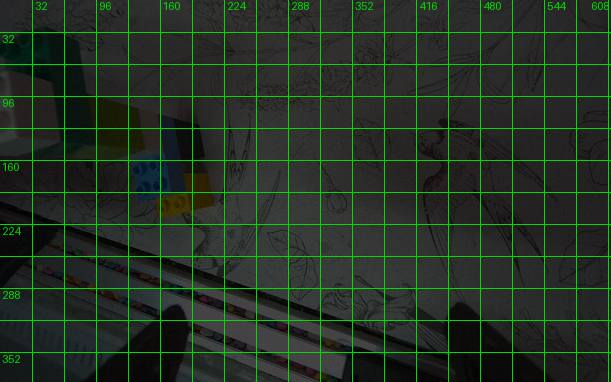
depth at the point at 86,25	31 centimetres
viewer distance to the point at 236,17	27 centimetres
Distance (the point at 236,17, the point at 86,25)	19 centimetres
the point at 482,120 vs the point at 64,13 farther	The point at 64,13
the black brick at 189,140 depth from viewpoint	26 centimetres
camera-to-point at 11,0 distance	33 centimetres
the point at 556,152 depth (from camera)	21 centimetres
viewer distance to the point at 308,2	25 centimetres
